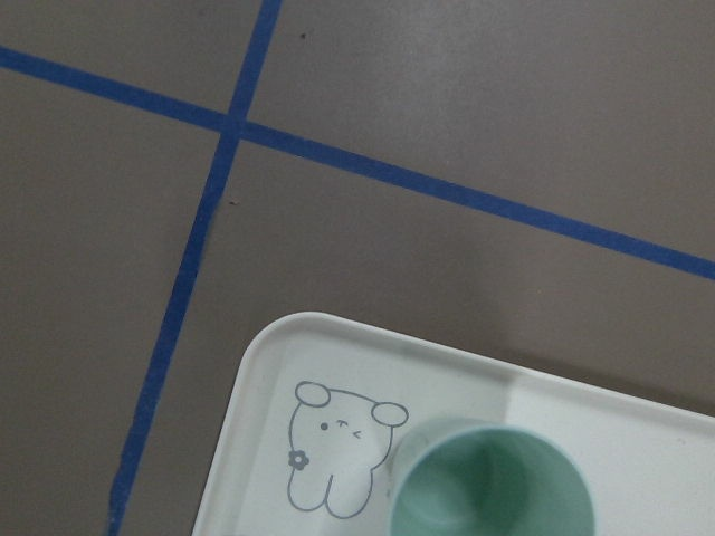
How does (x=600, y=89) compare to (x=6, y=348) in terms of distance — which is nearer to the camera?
(x=6, y=348)

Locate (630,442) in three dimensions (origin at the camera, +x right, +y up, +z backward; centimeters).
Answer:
(15.0, -9.7, -28.2)

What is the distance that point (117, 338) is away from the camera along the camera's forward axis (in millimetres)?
265

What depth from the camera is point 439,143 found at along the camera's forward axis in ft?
0.925

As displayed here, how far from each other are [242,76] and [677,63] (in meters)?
0.249

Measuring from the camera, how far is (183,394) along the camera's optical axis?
265 mm

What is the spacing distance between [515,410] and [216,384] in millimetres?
159

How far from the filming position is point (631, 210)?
29.1 cm

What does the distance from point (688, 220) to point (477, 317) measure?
136mm

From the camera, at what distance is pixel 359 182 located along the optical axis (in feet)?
0.908

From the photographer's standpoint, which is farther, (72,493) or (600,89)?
(600,89)

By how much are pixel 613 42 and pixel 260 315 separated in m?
0.252

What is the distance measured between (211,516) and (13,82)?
244 mm

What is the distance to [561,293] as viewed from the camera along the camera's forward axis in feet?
0.936

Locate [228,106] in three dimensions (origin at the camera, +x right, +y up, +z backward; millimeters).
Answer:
(-68, 84, -272)

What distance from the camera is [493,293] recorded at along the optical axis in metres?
0.282

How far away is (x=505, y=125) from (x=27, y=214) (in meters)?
0.258

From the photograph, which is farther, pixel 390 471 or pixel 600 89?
pixel 600 89

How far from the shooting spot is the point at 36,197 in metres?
0.264

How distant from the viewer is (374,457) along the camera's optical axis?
0.271m

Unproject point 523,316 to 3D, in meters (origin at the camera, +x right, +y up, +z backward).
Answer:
(0.091, -0.028, -0.283)
